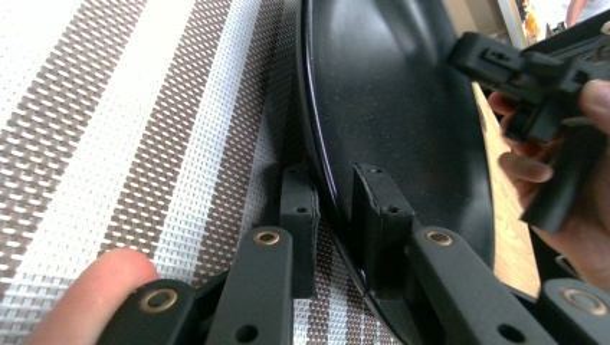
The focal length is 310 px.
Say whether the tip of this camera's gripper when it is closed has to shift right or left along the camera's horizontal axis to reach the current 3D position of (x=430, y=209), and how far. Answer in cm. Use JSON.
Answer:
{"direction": "right", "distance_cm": 7.1}

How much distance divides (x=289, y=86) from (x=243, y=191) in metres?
0.052

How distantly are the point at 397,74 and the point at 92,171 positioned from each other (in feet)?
0.606

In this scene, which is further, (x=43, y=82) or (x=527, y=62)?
(x=527, y=62)

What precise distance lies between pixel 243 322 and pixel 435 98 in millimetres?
226

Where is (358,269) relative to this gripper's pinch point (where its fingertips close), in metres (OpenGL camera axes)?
(0.006, -0.020, 0.026)

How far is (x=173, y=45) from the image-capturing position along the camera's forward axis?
90mm

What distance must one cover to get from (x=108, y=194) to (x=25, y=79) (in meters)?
0.028

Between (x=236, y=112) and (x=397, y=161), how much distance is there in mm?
115

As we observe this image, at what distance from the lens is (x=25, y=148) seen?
60 millimetres

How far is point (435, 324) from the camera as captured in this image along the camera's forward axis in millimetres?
62

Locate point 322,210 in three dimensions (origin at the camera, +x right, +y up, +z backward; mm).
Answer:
(5, -11, -89)

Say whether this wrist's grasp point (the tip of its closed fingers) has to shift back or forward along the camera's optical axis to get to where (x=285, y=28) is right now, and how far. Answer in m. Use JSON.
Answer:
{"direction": "forward", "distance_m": 0.019}

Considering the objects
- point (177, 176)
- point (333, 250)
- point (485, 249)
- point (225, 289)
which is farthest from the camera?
point (485, 249)

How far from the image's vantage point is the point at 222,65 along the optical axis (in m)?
0.103

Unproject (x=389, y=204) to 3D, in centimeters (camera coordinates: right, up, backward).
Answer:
(2.1, -0.8, -7.6)

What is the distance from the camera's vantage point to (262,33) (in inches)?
4.79

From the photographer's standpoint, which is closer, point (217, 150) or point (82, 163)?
point (82, 163)

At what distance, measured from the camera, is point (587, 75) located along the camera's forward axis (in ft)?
0.631

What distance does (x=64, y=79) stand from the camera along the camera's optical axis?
0.221ft

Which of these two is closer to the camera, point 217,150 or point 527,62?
point 217,150

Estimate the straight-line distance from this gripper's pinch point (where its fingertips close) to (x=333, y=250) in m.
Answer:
0.022

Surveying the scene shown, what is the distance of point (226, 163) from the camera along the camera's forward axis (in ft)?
0.312

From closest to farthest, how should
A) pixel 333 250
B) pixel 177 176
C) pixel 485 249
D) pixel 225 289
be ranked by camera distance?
1. pixel 225 289
2. pixel 177 176
3. pixel 333 250
4. pixel 485 249

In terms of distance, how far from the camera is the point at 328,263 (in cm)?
12.0

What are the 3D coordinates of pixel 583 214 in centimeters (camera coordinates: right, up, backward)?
(20.0, -3.0, -22.2)
